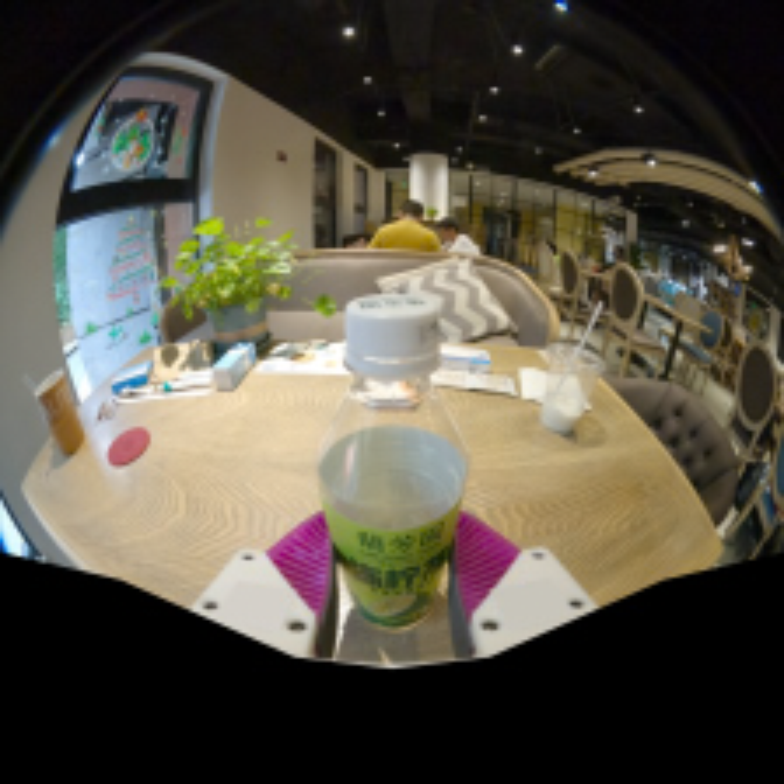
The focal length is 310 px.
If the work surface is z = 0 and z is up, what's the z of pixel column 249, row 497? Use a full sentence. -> Measured up from the work surface, pixel column 249, row 497 is at 0.000 meters.
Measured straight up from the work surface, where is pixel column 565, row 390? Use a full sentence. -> Pixel column 565, row 390 is 0.063 meters above the work surface.
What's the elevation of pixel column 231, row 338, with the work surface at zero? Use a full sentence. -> Measured up from the work surface, pixel column 231, row 338 is at 0.046 meters.
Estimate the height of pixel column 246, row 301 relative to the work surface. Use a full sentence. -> Pixel column 246, row 301 is 0.115 meters above the work surface.
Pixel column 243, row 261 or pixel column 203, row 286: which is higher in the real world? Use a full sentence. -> The one that's higher is pixel column 243, row 261.
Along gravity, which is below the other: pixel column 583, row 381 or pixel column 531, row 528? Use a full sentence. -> The one that's lower is pixel column 531, row 528.
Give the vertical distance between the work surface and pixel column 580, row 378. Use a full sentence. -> Pixel column 580, row 378 is 0.087 meters above the work surface.
